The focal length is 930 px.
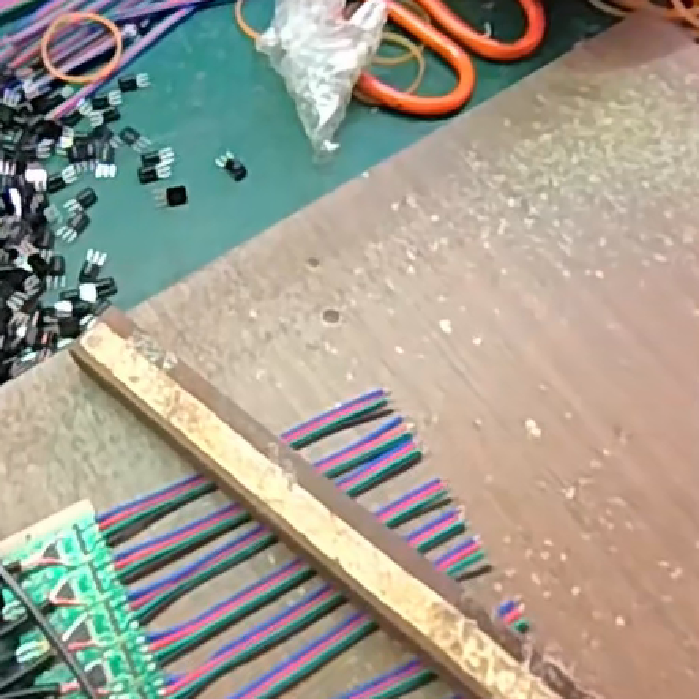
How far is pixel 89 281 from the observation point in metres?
0.318

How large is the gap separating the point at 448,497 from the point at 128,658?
10.2 cm

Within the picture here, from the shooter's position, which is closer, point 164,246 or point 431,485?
point 431,485

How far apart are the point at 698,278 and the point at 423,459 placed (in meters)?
0.110

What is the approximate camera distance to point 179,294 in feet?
1.016

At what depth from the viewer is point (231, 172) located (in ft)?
1.106

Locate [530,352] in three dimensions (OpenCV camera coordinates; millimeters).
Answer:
(56, 0, 307)

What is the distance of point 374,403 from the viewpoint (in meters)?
0.297

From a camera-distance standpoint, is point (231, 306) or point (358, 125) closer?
point (231, 306)

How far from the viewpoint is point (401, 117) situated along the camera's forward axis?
0.349m

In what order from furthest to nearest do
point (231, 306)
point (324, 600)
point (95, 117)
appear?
point (95, 117) > point (231, 306) > point (324, 600)

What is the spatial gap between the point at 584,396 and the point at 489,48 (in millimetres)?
142

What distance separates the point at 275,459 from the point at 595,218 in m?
0.140

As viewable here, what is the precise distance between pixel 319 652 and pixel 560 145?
18.8 cm

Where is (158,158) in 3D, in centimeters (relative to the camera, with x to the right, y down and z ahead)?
(-7.1, -7.1, 33.8)

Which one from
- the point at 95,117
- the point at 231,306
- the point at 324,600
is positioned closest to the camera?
the point at 324,600

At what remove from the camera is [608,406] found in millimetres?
301

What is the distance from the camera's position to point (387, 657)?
0.270 meters

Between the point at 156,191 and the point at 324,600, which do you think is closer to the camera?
the point at 324,600

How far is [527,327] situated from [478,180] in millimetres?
56

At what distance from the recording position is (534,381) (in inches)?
11.95

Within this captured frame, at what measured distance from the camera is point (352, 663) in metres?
0.270

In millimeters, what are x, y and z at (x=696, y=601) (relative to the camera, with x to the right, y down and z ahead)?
(94, 68, 281)
